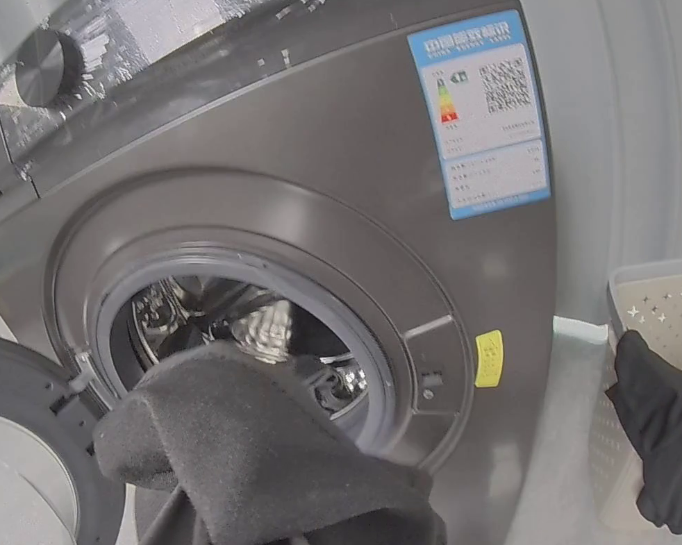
Q1. If you measured straight from the spot at pixel (x=13, y=321) to the spot at pixel (x=243, y=435) with a ruler, what would you get?
A. 0.216 m
B. 0.461 m
A1. B. 0.461 m

Q2. Does the spot at pixel (x=311, y=153) lie beyond 0.1 m of the camera?
A. No
B. Yes
A2. B. Yes

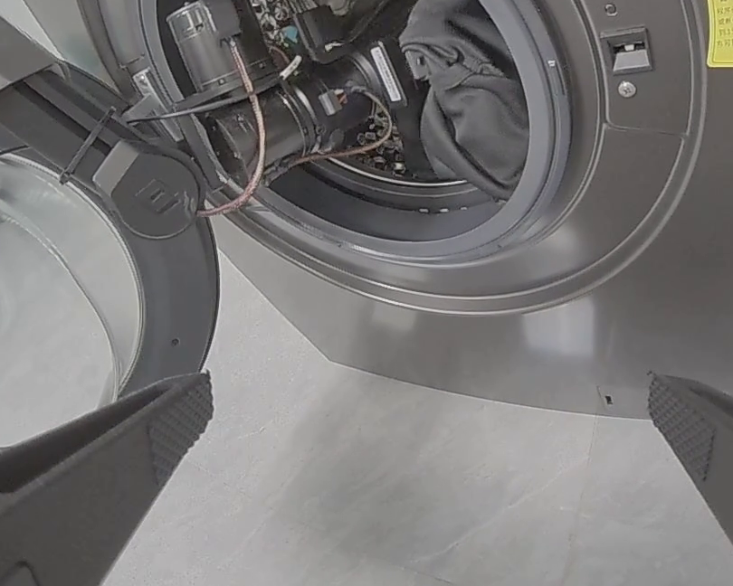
Q3. If you measured straight from the light tiled floor at (x=454, y=534) to the spot at pixel (x=242, y=499) with a ruler, what would you get?
A. 0.170 m
B. 0.335 m
C. 0.657 m
A3. B. 0.335 m

Q4. Does the light tiled floor at (x=454, y=534) lie beyond 1 m of the camera?
A. No
B. Yes
A4. A. No

